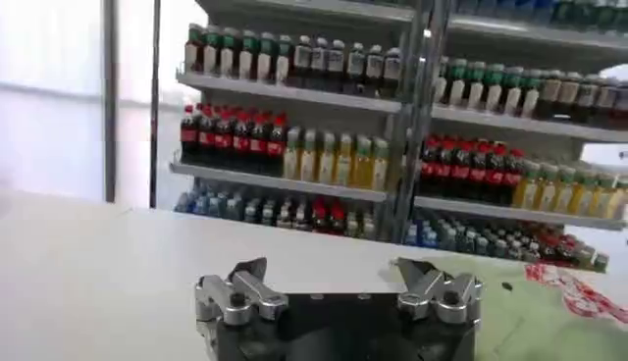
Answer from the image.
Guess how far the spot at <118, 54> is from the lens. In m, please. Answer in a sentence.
That's 1.85 m.
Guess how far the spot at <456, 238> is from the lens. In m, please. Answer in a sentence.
That's 1.39 m.
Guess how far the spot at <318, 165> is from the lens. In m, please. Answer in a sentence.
That's 1.34 m.
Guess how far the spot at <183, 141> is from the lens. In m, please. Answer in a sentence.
That's 1.31 m.
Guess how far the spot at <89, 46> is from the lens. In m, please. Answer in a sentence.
That's 1.83 m.
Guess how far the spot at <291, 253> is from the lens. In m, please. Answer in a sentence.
That's 0.52 m.
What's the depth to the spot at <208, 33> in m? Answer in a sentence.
It's roughly 1.26 m from the lens.
